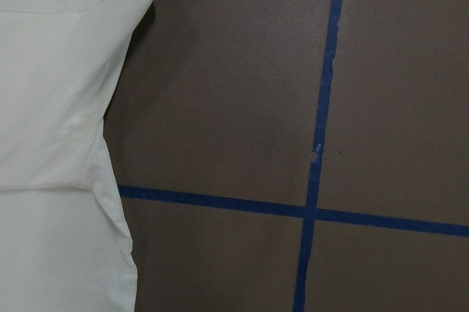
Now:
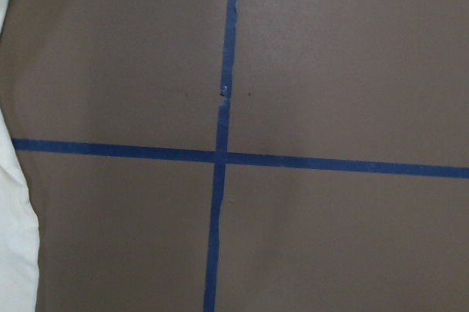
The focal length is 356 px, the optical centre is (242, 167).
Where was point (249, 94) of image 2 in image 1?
[340, 151]
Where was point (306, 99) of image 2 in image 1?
[395, 159]
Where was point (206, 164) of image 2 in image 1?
[296, 219]
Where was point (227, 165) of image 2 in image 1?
[316, 221]
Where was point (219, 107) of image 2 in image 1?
[311, 163]
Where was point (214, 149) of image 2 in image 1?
[304, 204]
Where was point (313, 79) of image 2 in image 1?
[403, 140]
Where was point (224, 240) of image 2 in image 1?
[311, 294]
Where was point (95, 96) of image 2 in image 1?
[193, 148]
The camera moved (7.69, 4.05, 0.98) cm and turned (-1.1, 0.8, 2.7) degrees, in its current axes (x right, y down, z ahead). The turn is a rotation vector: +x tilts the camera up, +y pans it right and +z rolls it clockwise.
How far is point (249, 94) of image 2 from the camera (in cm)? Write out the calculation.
Same point in image 1: (340, 151)
Lens distortion: small
With the camera's turn undone = (340, 151) rotated by (1.1, -0.8, -2.7) degrees = (334, 140)
Shift in x = 334 − 249 = 85 px
Pixels from centre = 334 − 242 = 92 px
Depth = (focal length × move right − pixels from centre × move ahead) / shift = (356 × 7.69 − 92 × 0.98) / 85 = (2737.64 − 90.16) / 85 = 2647.48 / 85 = 31.1 cm
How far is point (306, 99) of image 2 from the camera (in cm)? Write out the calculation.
Same point in image 1: (395, 159)
Lens distortion: small
With the camera's turn undone = (395, 159) rotated by (1.1, -0.8, -2.7) degrees = (389, 145)
Shift in x = 389 − 306 = 83 px
Pixels from centre = 389 − 242 = 147 px
Depth = (focal length × move right − pixels from centre × move ahead) / shift = (356 × 7.69 − 147 × 0.98) / 83 = (2737.64 − 144.06) / 83 = 2593.58 / 83 = 31.2 cm
